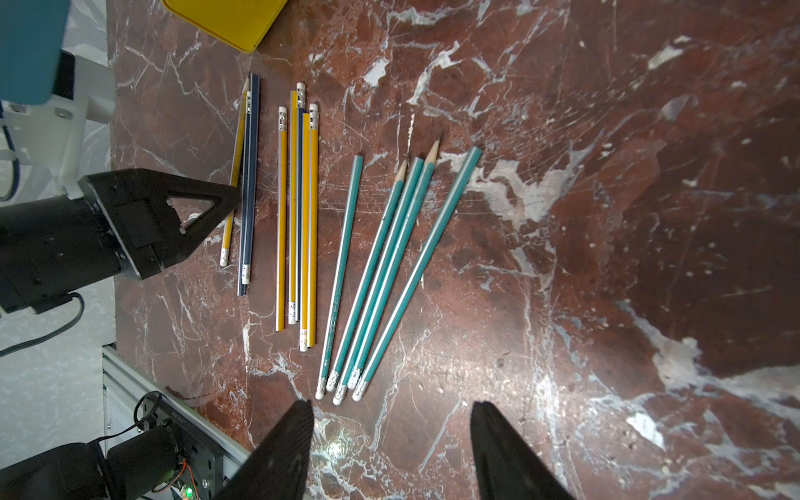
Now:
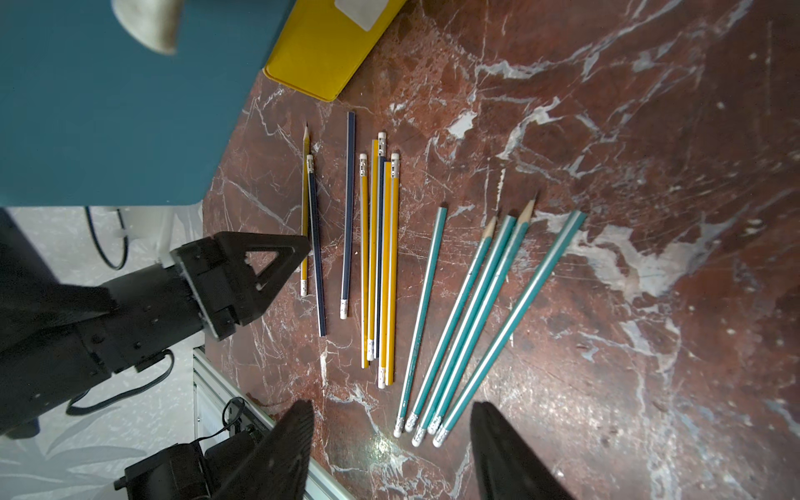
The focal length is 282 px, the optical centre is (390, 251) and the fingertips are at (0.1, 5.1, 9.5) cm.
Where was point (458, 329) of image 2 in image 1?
[374, 277]
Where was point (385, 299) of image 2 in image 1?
[305, 257]
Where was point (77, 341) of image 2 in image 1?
out of view
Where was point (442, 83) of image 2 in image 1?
[357, 31]
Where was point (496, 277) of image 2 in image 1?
[406, 219]
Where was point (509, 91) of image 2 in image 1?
[417, 36]
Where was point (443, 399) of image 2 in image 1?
[361, 350]
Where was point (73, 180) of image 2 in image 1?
out of view
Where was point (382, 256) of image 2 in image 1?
[302, 213]
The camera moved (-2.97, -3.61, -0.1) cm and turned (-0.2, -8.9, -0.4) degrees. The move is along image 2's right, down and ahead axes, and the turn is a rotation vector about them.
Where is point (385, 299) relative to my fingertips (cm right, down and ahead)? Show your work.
Match in image 1: (305, 257)
Lens distortion: small, but non-square pixels can throw off triangulation
Depth by eye ≈ 24.8 cm
Right of the camera ≈ -0.4 cm
Down from the camera ≈ 3.9 cm
Offset = (right, down, depth) - fingertips = (-0.4, 3.9, 24.8) - (0.1, 5.1, 9.5) = (-0.5, -1.2, 15.3) cm
Between the fingers? no
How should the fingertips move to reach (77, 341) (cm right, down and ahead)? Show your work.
Match in image 1: out of view, so can't triangulate
Depth by eye ≈ 16.4 cm
Right of the camera ≈ -18.3 cm
Down from the camera ≈ 4.9 cm
Offset = (right, down, depth) - fingertips = (-18.3, 4.9, 16.4) - (0.1, 5.1, 9.5) = (-18.4, -0.2, 6.9) cm
Between the fingers? no
